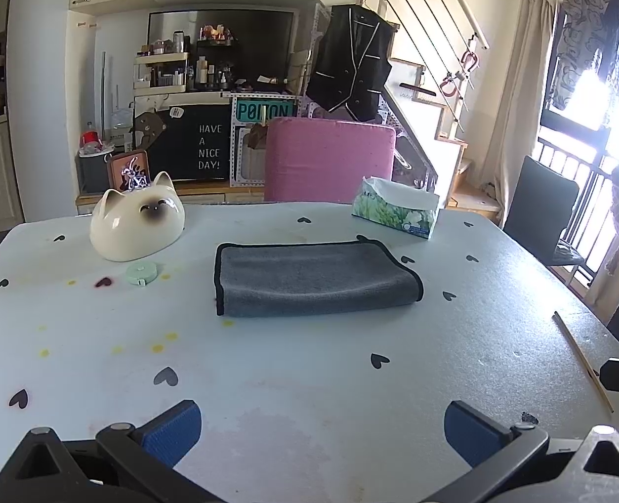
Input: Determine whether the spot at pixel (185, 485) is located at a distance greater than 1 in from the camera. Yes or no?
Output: Yes.
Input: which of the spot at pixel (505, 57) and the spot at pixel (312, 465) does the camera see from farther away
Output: The spot at pixel (505, 57).
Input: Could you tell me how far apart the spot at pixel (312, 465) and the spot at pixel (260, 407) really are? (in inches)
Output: 3.3 in.
